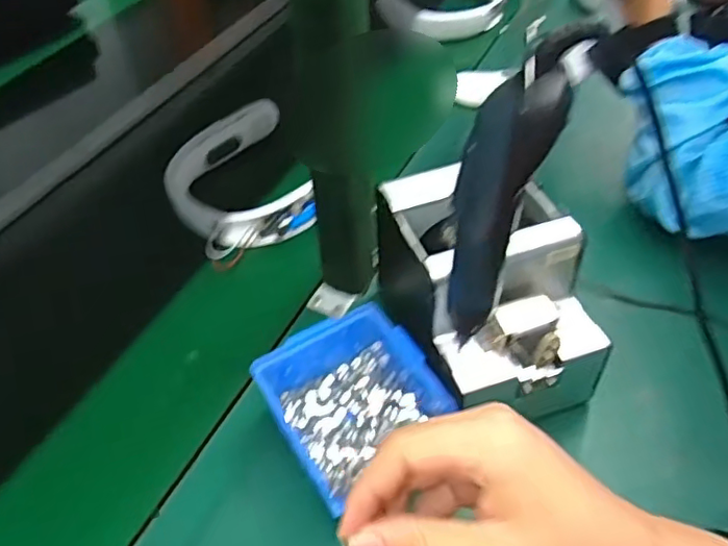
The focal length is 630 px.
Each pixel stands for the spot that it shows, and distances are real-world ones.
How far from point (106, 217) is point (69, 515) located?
62.5cm

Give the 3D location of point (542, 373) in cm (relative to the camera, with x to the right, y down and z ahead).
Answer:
(13.6, 7.6, 49.9)

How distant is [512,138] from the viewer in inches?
12.50

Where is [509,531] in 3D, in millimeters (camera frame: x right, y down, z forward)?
(63, 112, 285)

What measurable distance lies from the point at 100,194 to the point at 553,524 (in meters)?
0.975

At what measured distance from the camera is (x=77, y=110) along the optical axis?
132.5 centimetres

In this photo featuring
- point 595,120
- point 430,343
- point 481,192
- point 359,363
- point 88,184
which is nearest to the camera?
point 481,192

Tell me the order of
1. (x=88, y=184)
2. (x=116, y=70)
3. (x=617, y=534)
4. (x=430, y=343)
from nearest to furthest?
(x=617, y=534), (x=430, y=343), (x=88, y=184), (x=116, y=70)

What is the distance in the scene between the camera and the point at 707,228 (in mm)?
630

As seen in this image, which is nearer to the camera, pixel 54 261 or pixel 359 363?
pixel 359 363

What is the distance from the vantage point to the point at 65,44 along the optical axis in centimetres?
123.6

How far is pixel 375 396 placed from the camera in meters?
0.563

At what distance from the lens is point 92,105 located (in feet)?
4.435

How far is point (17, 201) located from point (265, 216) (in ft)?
1.205

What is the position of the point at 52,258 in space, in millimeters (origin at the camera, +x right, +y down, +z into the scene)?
(-552, -25, 1071)

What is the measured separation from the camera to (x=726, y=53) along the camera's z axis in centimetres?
65.6

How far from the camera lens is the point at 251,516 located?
0.498 metres

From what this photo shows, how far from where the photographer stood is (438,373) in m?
0.506

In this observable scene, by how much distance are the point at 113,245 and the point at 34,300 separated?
18.0cm

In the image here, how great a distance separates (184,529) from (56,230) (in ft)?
2.467

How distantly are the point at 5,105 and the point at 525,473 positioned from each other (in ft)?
4.185

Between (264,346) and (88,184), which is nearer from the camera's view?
(264,346)

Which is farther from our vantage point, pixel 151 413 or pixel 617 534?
pixel 151 413
